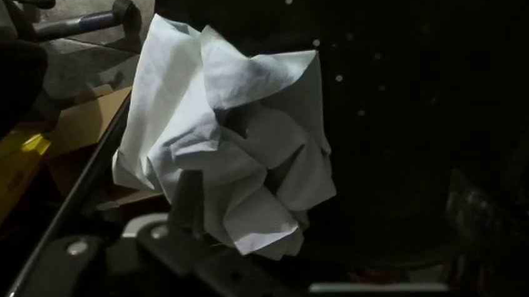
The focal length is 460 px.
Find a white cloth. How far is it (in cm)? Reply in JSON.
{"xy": [227, 107], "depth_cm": 34.0}
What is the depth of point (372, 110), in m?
0.451
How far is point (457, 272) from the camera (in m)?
0.474
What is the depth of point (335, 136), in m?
0.469
